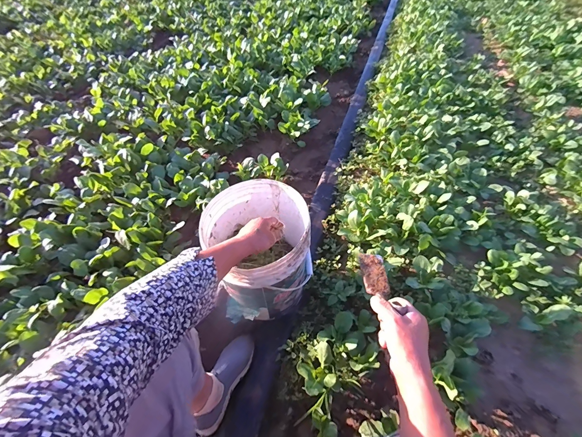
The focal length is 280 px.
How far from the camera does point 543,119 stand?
60.53 inches

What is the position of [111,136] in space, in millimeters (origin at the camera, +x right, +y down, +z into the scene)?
(-878, -403, 1384)

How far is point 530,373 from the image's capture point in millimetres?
822

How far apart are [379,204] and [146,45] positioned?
2.267 meters

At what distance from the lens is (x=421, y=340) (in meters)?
0.411

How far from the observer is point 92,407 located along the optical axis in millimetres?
235

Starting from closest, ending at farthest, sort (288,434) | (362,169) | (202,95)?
(288,434)
(362,169)
(202,95)

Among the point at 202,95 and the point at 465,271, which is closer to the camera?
the point at 465,271

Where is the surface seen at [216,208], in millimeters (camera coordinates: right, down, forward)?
(-216, -30, 824)

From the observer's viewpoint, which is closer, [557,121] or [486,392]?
[486,392]

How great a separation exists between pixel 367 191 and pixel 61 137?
5.012ft

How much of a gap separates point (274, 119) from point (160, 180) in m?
0.715

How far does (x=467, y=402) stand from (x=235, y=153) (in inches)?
52.27

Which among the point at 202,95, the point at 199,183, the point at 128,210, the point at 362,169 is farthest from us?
the point at 202,95

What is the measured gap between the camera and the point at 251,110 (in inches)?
61.13

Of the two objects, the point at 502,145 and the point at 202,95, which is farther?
the point at 202,95

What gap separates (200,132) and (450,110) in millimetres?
1363

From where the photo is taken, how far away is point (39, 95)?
1719 millimetres

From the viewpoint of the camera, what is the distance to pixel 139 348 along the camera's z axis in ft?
1.033

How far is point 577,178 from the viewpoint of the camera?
3.999ft

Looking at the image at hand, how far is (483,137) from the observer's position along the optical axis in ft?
4.622

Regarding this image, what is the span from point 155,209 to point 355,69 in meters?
1.839

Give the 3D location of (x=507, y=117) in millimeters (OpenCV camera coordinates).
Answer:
(1193, -558, 1558)
